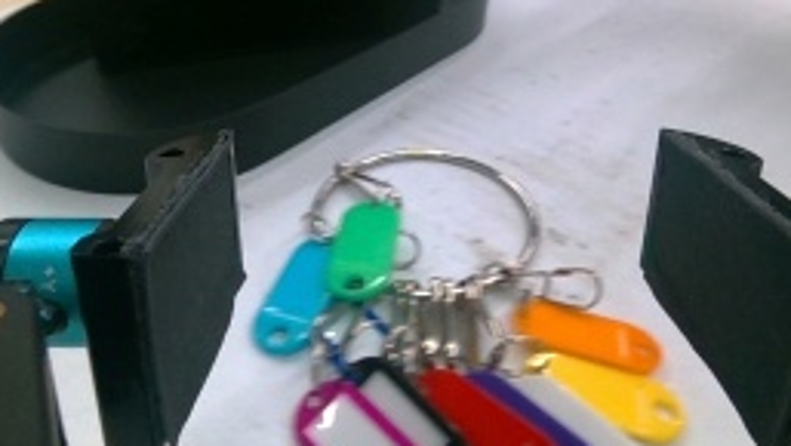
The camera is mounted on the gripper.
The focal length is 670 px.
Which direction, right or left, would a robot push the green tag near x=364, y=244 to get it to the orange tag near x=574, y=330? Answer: Right.
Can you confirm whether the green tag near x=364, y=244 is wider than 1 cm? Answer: Yes.
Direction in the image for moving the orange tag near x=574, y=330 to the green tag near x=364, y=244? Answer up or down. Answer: Up.
